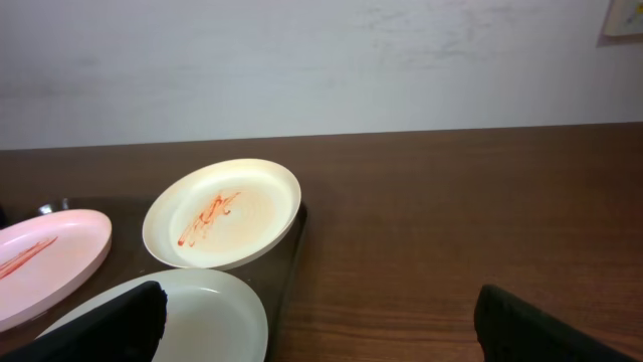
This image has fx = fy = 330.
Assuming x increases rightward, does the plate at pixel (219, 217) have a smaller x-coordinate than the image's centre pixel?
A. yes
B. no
A

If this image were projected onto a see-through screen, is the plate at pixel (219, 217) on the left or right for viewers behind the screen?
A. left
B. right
B

